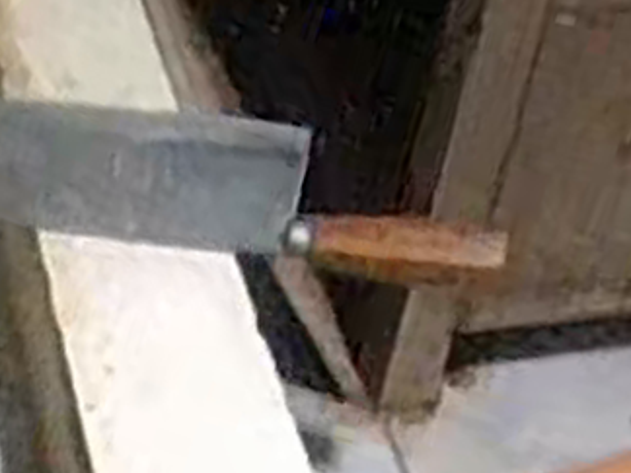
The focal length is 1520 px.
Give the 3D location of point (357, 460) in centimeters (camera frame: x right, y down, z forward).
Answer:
(2.7, 14.6, 99.1)

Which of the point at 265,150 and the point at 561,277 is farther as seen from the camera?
the point at 561,277

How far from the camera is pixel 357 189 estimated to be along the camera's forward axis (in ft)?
4.113

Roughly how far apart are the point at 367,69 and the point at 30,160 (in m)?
0.470

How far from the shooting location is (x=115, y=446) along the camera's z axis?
0.646 m

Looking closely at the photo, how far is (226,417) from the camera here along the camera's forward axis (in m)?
0.665

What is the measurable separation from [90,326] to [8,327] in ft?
0.625

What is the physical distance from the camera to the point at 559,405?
3.484 ft

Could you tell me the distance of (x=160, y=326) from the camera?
0.704 m

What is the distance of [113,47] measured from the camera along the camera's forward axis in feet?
2.798

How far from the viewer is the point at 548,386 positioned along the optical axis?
3.506ft

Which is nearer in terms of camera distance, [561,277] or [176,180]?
[176,180]

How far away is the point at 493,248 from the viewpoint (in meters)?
0.729

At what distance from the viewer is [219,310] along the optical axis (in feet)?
2.335

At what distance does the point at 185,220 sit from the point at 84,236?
51 millimetres

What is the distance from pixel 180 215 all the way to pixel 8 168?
91 millimetres

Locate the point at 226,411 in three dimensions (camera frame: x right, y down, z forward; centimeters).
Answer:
(-3.9, 7.7, 66.6)

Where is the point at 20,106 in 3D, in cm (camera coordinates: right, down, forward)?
(-15.5, -6.9, 79.3)

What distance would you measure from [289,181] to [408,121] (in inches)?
17.47

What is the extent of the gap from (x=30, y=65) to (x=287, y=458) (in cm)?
30.0
